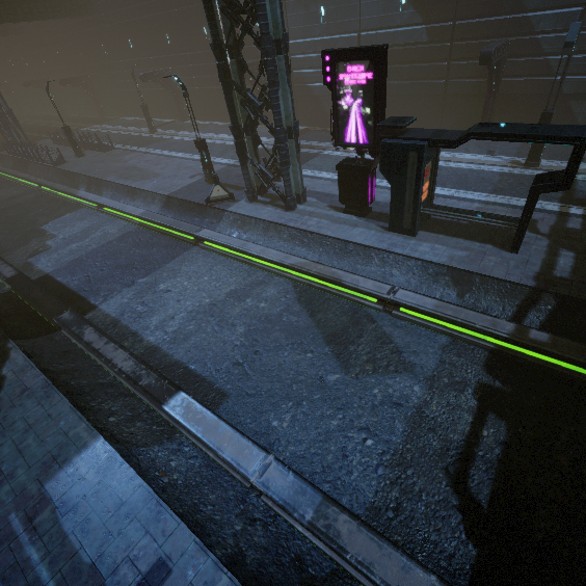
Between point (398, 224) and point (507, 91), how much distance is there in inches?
530

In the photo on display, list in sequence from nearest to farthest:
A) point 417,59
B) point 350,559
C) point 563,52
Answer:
point 350,559 → point 563,52 → point 417,59

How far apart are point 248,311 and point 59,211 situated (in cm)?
1874

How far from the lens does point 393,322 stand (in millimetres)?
10890

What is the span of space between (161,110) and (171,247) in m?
30.3

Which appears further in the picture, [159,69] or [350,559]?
[159,69]

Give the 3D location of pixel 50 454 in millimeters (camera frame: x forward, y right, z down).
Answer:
(7764, -5499, 3661)

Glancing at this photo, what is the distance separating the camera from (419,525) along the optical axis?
21.7 ft

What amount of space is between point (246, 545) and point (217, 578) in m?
0.92

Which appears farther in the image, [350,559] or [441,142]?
[441,142]

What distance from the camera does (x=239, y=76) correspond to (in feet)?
46.7

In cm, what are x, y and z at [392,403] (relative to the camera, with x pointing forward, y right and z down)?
(869, 261, 289)

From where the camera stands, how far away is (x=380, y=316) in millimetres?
11187

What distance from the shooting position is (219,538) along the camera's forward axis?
20.9 feet

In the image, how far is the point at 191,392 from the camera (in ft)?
32.4

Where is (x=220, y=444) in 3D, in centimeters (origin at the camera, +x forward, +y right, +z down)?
(774, -165, 347)

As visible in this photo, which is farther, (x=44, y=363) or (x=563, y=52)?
(x=563, y=52)

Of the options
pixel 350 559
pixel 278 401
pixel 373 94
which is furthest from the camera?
pixel 373 94

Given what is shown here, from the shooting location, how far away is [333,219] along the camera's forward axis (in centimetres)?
1462

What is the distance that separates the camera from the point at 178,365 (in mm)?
10768

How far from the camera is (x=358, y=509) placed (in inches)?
275

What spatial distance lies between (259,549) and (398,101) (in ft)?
84.1

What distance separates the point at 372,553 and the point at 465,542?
77.9 inches
